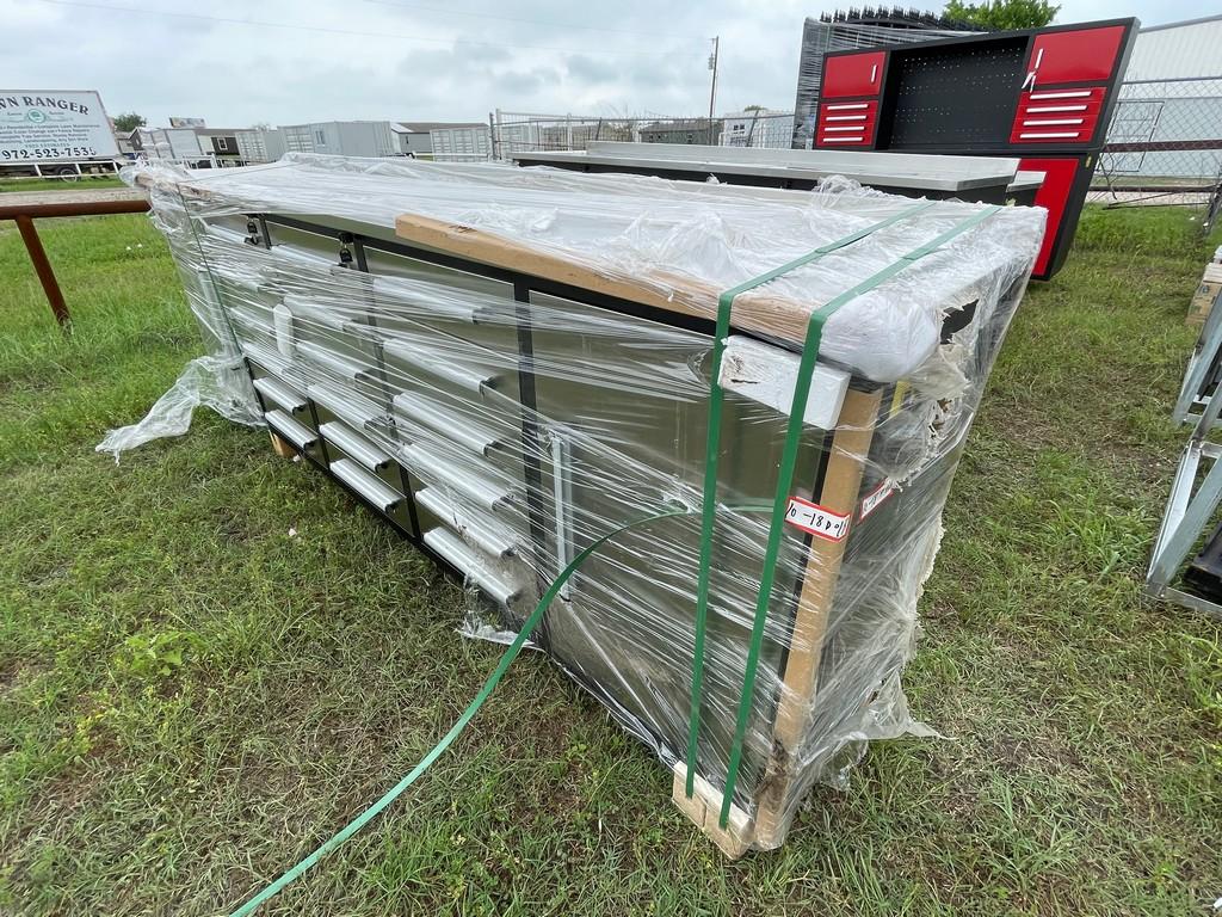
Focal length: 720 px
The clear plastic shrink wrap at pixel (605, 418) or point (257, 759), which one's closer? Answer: the clear plastic shrink wrap at pixel (605, 418)
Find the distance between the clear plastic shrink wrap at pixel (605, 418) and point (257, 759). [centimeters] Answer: approx. 127cm
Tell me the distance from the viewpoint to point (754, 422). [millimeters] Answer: approx. 1197mm
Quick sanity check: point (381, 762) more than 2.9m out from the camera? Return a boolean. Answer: false
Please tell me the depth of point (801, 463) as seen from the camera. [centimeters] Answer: approx. 116cm
